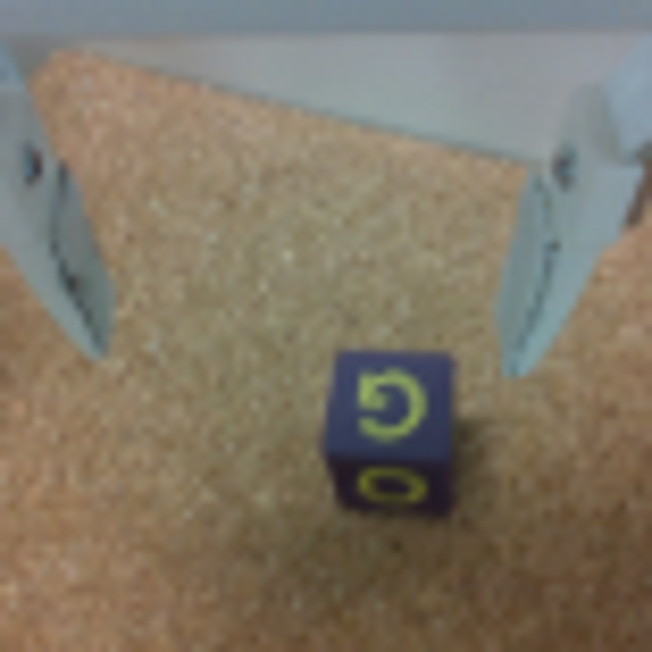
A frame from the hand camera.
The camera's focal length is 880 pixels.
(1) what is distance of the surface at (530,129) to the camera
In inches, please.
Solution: 13.3 inches
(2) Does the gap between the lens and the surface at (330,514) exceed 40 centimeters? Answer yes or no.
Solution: no
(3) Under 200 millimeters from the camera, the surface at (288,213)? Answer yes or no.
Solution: no
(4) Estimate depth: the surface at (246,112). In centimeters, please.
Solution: 36.5 centimeters
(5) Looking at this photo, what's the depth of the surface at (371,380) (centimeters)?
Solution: 24.1 centimeters
